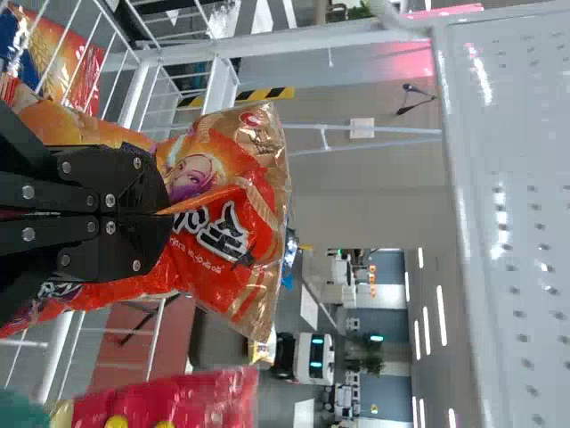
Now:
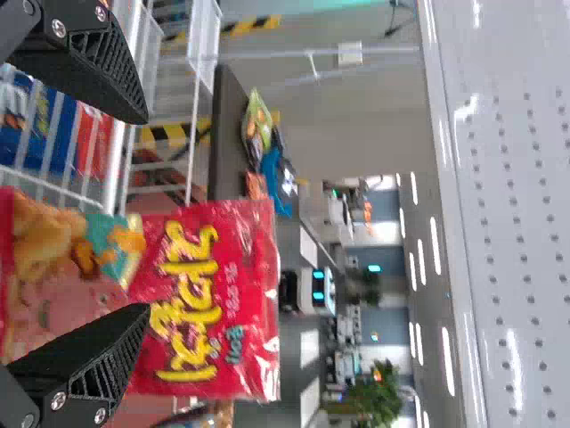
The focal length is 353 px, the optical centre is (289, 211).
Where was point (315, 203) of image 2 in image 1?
[319, 263]
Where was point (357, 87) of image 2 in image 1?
[368, 162]
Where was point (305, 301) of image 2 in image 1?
[301, 369]
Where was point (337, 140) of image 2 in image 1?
[344, 212]
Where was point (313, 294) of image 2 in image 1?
[311, 362]
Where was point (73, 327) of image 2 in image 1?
out of view
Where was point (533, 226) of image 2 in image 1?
out of view
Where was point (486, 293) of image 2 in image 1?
out of view
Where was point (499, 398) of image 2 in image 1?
out of view
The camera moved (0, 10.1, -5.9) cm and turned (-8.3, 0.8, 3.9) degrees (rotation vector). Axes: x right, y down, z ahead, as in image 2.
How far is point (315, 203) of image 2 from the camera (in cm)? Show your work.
Same point in image 1: (319, 263)
Lens distortion: small
Without the rotation = (319, 263) rotated by (8.3, -0.8, -3.9) degrees = (315, 210)
Parallax in y = 210 − 203 = 7 px, too small to triangulate
Depth by eye ≈ 645.0 cm
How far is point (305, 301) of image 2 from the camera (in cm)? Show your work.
Same point in image 1: (301, 369)
Lens distortion: small
Without the rotation = (301, 369) rotated by (8.3, -0.8, -3.9) degrees = (304, 310)
Parallax in y = 310 − 301 = 9 px, too small to triangulate
Depth by eye ≈ 440.0 cm
